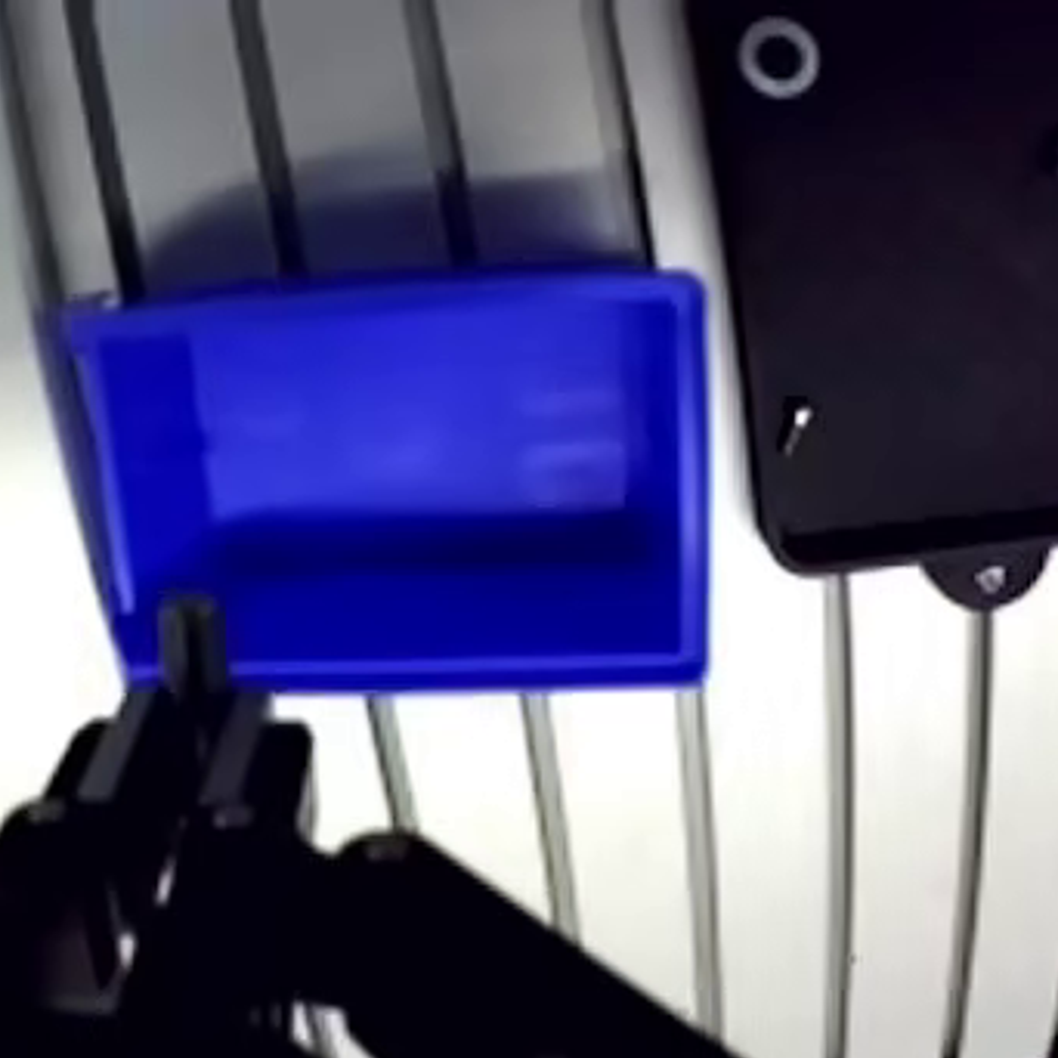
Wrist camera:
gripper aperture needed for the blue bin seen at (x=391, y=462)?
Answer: 0.101 metres
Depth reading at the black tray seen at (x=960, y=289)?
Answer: 0.314 metres
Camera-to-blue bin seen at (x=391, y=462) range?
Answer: 0.354 metres
